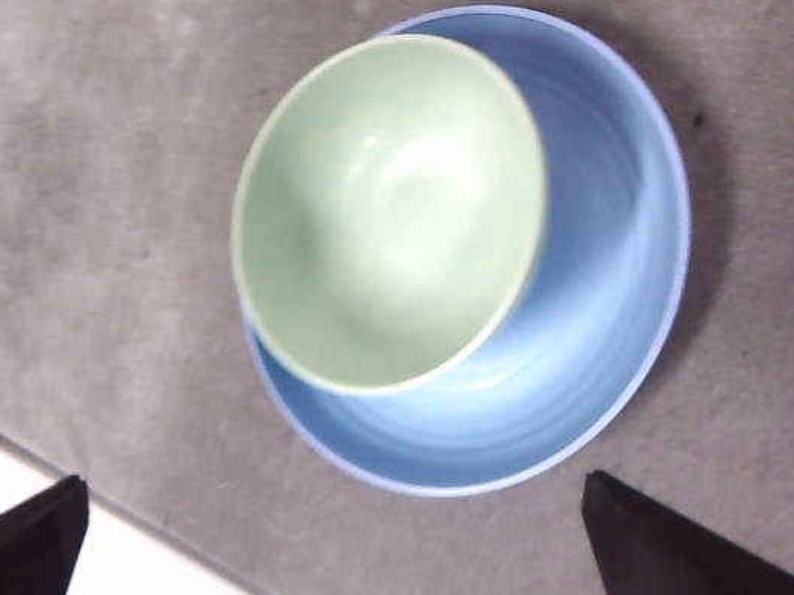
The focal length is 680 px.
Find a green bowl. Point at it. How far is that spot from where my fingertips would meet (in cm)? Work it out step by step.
Where the fingertips would meet: at (341, 494), depth ≈ 12.3 cm
Green bowl: at (390, 205), depth ≈ 31.9 cm
Forward = object depth − fingertip depth = 31.9 − 12.3 = 19.6 cm
Right of the fingertips ≈ 2.4 cm
Down from the fingertips ≈ -8.9 cm
Straight-line distance = √(forward² + right² + down²) = √(19.6² + 2.4² + (-8.9)²) = 21.7 cm
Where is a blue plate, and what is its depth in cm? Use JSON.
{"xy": [547, 382], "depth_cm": 27.6}
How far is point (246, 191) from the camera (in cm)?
30.2
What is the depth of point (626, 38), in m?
0.271
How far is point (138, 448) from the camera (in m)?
0.411
